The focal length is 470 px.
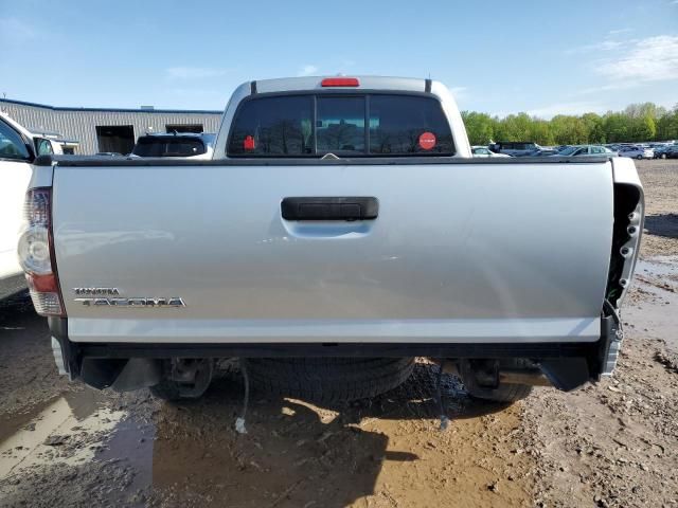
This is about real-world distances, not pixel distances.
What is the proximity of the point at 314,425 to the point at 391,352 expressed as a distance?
4.55ft

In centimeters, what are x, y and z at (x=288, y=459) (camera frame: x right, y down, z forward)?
(-31, 126, 288)

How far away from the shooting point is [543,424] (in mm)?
3232

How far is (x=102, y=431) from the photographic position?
3.24m

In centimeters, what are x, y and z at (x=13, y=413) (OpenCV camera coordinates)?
(-244, 119, 353)

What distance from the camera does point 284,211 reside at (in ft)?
6.43

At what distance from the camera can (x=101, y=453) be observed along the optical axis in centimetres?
298

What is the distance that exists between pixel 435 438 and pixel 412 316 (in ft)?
4.73

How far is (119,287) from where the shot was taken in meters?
2.02

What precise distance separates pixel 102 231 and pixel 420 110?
260cm

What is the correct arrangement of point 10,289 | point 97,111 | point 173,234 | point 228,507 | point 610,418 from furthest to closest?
point 97,111, point 10,289, point 610,418, point 228,507, point 173,234

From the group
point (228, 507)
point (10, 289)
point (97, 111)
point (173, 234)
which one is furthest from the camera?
point (97, 111)

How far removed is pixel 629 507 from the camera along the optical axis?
2.44 meters

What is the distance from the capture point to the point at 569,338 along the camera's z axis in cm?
204

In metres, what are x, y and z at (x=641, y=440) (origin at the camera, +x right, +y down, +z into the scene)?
(1.93, 1.19, 3.01)

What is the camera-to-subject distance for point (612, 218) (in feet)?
6.17

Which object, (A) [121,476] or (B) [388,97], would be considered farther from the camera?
(B) [388,97]

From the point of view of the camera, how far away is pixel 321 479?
8.86 feet

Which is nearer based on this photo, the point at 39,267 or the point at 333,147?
the point at 39,267

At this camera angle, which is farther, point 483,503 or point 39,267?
point 483,503

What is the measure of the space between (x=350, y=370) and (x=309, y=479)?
29.0 inches

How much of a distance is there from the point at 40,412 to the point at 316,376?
2.40 metres

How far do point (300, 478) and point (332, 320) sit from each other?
121 centimetres
